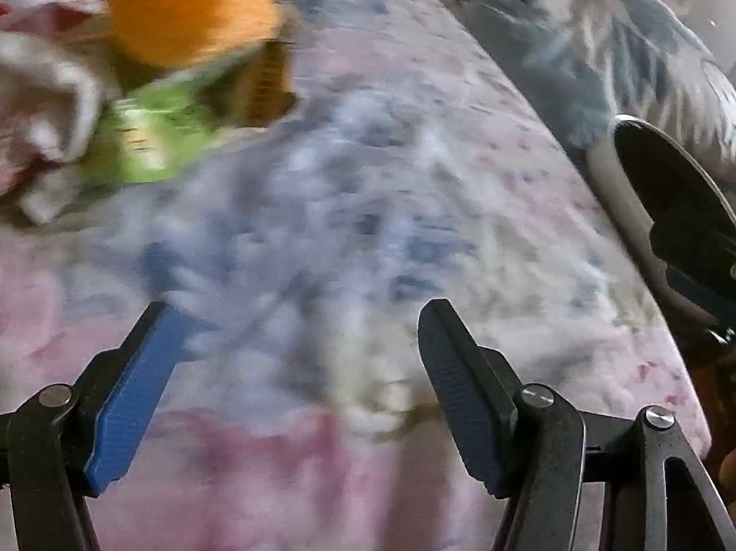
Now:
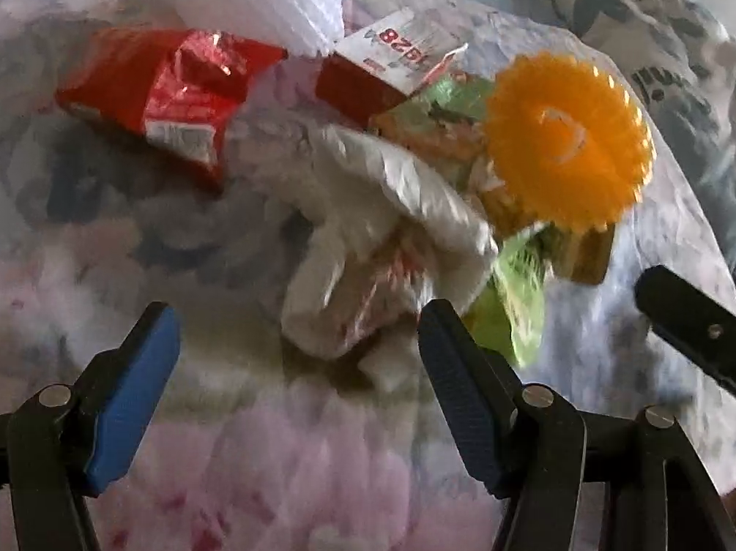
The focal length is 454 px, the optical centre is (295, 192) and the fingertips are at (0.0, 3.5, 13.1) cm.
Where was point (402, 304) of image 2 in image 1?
[26, 140]
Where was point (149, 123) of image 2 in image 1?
out of view
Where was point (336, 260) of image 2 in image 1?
out of view
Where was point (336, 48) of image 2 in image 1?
out of view
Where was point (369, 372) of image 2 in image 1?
[25, 206]
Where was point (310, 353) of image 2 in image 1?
out of view
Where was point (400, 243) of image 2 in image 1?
[24, 97]
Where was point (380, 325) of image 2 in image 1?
[24, 165]
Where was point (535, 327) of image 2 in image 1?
[179, 161]
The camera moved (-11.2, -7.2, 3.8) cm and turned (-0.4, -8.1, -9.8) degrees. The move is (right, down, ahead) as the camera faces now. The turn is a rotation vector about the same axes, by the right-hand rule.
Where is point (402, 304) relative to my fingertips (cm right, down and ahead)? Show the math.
Match in image 1: (26, 140)
Lens distortion: too large to triangulate
Depth: about 13.2 cm
Right of the camera: about 3.3 cm
Down from the camera: about 3.4 cm
From the fingertips = (right, down, depth) - fingertips = (3.3, 3.4, 13.2) - (0.0, 3.5, 13.1) = (3.3, -0.1, 0.1) cm
Between the fingers? maybe
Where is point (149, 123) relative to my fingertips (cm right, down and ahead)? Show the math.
Match in image 1: out of view, so can't triangulate
Depth: about 16.2 cm
Right of the camera: about -5.4 cm
Down from the camera: about -2.6 cm
From the fingertips = (right, down, depth) - fingertips = (-5.4, -2.6, 16.2) - (0.0, 3.5, 13.1) = (-5.4, -6.1, 3.1) cm
Between the fingers? no
